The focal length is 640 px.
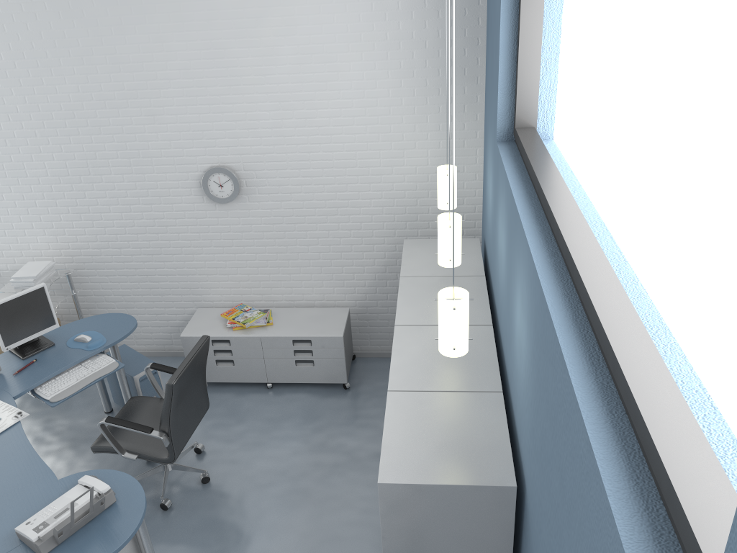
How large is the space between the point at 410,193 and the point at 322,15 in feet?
4.34

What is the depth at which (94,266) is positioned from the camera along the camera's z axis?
510 cm

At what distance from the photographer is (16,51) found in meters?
4.37

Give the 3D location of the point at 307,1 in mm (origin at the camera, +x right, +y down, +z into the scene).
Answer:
(-386, -1749, 4056)

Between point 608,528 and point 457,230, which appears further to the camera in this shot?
point 457,230

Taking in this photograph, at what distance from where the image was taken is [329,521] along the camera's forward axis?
373 cm

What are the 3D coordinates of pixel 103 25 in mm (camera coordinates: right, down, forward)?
(-1763, -1667, 4242)

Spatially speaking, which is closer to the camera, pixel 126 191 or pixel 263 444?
pixel 263 444

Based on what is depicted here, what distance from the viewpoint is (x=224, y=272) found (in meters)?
5.02

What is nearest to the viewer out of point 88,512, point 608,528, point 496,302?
point 608,528

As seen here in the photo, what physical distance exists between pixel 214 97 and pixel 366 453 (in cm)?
263

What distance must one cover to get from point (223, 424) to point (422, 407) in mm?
2225

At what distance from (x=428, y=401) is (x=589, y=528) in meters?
1.50

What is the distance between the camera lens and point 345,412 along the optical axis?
4.60 meters

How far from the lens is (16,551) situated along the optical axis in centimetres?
273

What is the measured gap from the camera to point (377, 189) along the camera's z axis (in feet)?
15.0

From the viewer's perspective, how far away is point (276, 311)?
5.01 meters

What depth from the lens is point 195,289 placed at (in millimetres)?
5111

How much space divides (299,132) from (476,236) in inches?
57.9

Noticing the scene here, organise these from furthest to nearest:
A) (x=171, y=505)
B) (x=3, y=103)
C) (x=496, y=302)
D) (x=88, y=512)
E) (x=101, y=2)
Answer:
(x=3, y=103) → (x=101, y=2) → (x=171, y=505) → (x=496, y=302) → (x=88, y=512)

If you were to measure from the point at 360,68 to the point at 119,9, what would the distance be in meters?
1.63

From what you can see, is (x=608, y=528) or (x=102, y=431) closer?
(x=608, y=528)

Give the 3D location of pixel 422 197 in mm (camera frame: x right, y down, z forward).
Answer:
(385, -566, 4582)
